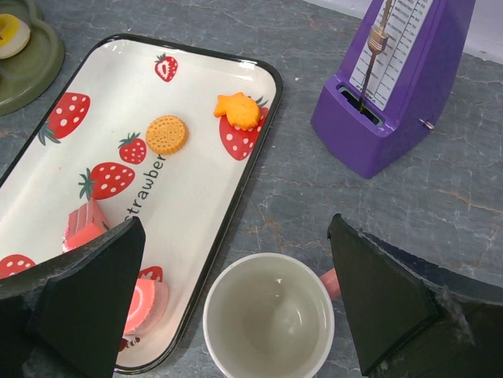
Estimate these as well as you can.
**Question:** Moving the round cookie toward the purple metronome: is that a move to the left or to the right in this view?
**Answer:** right

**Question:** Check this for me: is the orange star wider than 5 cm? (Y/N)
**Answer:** N

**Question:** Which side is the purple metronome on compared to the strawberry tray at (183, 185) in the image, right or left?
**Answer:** right

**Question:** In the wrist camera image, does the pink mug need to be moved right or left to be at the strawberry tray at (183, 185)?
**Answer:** left

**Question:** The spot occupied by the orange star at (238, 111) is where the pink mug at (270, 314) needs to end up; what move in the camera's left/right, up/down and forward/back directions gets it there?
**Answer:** 2.5 cm to the left, then 18.4 cm up, then 10.4 cm forward

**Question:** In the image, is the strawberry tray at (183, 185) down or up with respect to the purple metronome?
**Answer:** down

